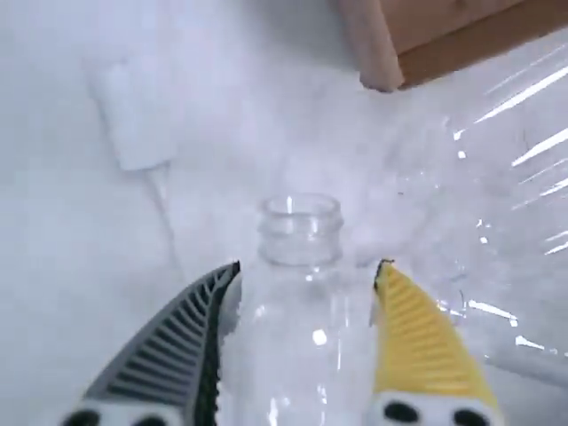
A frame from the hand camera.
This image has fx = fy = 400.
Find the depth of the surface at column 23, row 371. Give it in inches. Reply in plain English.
The surface at column 23, row 371 lies at roughly 8.9 in from the camera.
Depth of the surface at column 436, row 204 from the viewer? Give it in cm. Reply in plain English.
The range from the camera to the surface at column 436, row 204 is 18.4 cm.
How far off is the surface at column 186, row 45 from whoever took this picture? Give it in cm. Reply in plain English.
The distance from the camera to the surface at column 186, row 45 is 16.1 cm.
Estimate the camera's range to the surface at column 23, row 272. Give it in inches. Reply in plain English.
Along the camera's viewing axis, the surface at column 23, row 272 is 7.9 in out.
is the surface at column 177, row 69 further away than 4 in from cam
yep
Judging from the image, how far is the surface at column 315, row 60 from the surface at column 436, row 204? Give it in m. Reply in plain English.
Straight-line distance, the surface at column 315, row 60 to the surface at column 436, row 204: 0.084 m.
